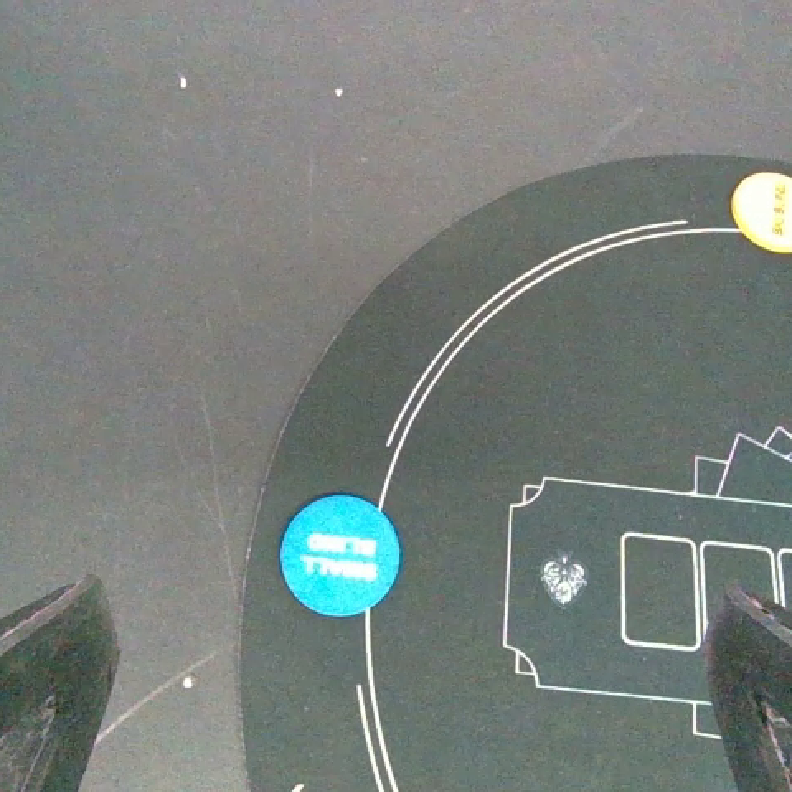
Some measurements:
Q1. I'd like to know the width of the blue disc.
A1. I'd say 0.048 metres.

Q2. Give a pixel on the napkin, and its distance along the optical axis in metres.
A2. I'd need a view that shows the napkin, and this one doesn't.

